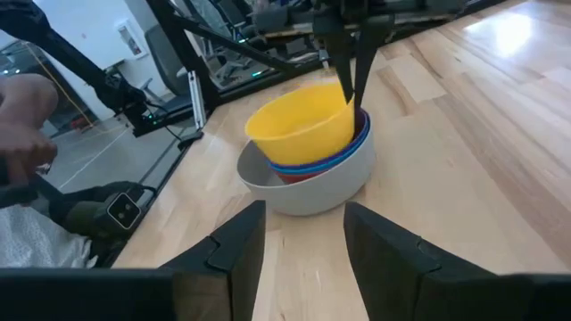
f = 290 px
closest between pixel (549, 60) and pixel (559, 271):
pixel (559, 271)
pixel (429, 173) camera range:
29.2 cm
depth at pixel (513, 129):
29.3 cm
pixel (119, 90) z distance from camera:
75.9 cm
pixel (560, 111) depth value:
28.8 cm
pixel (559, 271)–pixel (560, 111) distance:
18.9 cm
